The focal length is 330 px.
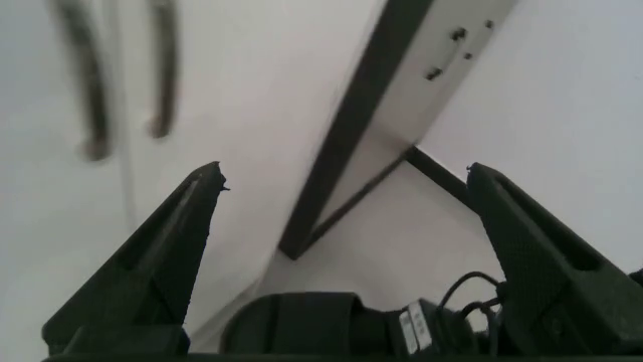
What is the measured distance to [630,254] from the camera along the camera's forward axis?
102.4 centimetres

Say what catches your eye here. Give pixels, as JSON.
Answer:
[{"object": "handles", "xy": [161, 70]}]

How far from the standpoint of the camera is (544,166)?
1067 millimetres

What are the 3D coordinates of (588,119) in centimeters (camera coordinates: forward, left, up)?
(94.5, -79.1, 19.5)

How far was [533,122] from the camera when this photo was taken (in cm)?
103.3

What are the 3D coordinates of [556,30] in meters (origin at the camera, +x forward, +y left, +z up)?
(0.866, -0.638, 0.414)

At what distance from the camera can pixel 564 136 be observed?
1010 mm

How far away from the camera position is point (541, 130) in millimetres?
1037

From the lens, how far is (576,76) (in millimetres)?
901

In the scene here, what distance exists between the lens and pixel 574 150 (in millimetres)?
1013

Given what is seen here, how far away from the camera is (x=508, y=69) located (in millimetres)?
966

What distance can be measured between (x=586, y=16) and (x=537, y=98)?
9.22 inches
